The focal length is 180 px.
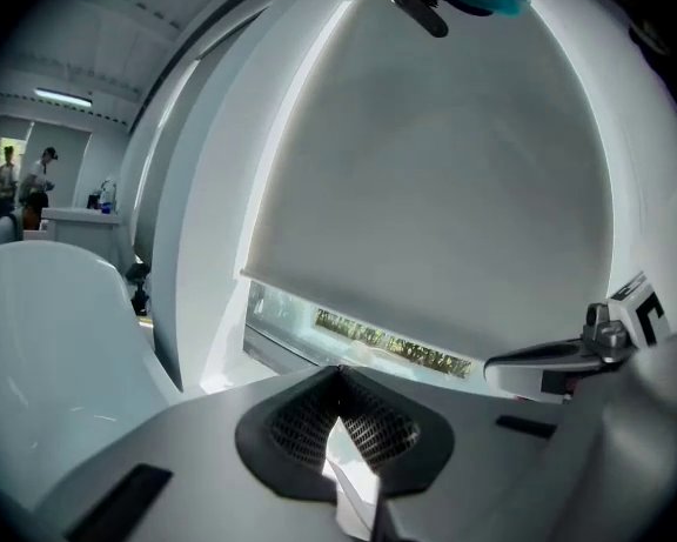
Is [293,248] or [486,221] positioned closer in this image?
[486,221]

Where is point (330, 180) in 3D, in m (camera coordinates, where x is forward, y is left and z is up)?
(0.356, 0.016, 0.193)

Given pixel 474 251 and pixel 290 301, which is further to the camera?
pixel 290 301

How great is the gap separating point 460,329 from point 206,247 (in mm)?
516

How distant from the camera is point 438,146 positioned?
0.935 ft

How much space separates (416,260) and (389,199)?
0.126 m

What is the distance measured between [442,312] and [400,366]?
0.591 m

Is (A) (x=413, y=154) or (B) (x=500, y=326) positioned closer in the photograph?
(B) (x=500, y=326)

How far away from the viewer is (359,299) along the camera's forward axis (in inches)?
12.73

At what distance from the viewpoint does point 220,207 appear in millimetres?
320

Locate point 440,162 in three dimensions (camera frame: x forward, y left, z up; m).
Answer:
(0.286, -0.194, 0.210)

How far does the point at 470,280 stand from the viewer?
0.881 ft

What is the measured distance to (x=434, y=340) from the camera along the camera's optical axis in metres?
0.280

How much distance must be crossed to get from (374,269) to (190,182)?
395 mm

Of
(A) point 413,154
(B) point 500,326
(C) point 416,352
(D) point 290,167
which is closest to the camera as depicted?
(B) point 500,326

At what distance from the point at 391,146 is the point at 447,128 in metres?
0.126

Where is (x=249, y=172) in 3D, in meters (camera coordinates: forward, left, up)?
(0.354, 0.201, 0.227)

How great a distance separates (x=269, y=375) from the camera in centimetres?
49.9

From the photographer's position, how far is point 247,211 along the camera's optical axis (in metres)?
0.386

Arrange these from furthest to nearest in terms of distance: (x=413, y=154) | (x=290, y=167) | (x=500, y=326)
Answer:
1. (x=290, y=167)
2. (x=413, y=154)
3. (x=500, y=326)

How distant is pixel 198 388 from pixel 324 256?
0.489 m

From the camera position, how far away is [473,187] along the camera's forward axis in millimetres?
267

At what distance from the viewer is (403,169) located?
0.309m
